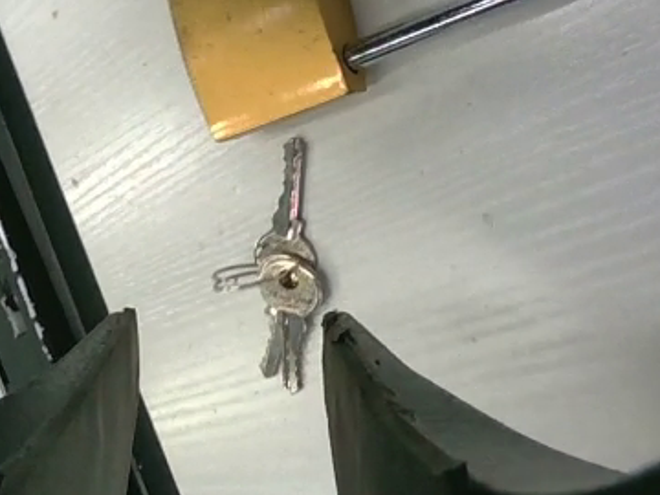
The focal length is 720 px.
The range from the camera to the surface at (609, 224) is 161mm.
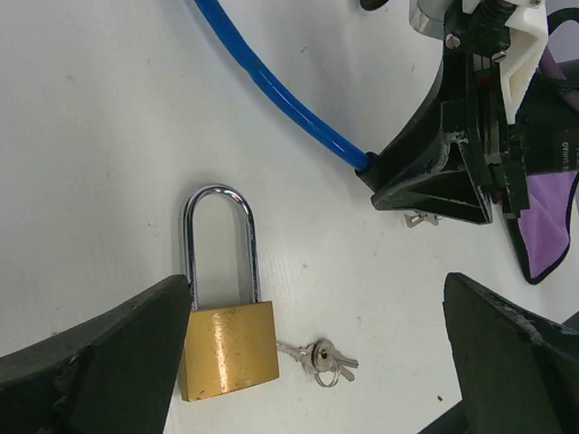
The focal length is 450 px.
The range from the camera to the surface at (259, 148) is 290mm.
